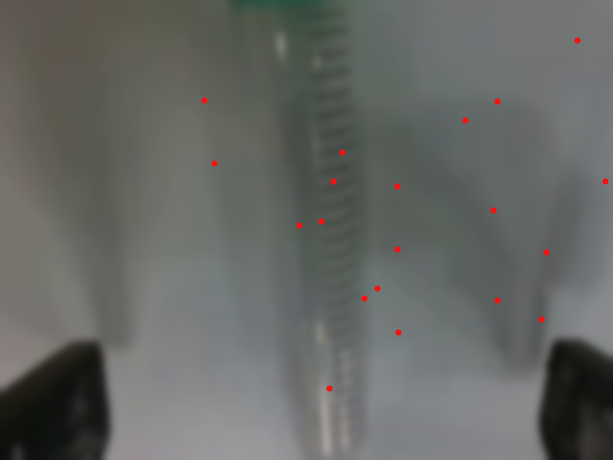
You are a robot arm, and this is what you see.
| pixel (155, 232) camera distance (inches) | 5 |
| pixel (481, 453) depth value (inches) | 6 |
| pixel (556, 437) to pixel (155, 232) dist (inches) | 3 |
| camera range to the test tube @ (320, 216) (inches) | 5 |
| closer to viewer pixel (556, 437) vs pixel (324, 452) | pixel (556, 437) |
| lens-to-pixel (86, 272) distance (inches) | 5 |
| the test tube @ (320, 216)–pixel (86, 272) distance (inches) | 2 |
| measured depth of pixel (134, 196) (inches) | 5 |
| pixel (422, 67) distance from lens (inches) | 5 |
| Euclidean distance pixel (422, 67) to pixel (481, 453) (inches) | 4 |
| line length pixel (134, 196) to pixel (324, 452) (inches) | 3 |
